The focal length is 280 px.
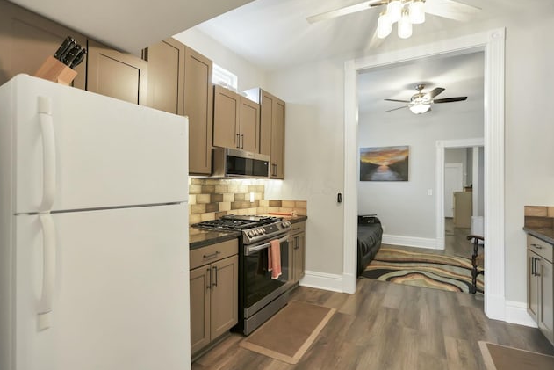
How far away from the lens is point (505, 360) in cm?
199

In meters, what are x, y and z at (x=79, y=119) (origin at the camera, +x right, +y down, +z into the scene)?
(-0.73, -0.24, 1.02)

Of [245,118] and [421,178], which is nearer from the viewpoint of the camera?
[245,118]

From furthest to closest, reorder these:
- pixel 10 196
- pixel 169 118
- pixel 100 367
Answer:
pixel 169 118, pixel 100 367, pixel 10 196

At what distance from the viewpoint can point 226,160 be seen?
2450 millimetres

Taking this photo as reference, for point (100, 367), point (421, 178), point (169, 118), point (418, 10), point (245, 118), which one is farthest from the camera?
point (421, 178)

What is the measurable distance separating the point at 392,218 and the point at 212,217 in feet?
14.2

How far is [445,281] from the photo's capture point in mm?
3605

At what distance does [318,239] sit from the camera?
348 cm

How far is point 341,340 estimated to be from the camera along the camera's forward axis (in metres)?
2.25

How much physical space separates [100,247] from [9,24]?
1090mm

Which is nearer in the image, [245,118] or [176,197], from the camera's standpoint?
[176,197]

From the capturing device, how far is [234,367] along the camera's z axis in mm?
1911

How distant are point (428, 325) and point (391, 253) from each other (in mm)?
2656

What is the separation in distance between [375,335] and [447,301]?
3.95 ft

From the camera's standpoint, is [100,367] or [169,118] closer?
[100,367]

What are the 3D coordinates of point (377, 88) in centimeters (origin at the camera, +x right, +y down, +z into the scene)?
(160, -153, 436)

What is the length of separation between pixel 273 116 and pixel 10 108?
2.72 metres

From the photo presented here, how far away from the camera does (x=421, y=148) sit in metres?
5.55

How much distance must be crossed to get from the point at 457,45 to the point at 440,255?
363 centimetres

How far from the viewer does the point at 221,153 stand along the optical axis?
96.2 inches

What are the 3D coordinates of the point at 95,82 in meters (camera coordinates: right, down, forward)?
(-0.99, -0.56, 1.51)

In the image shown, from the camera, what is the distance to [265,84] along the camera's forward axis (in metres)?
3.89
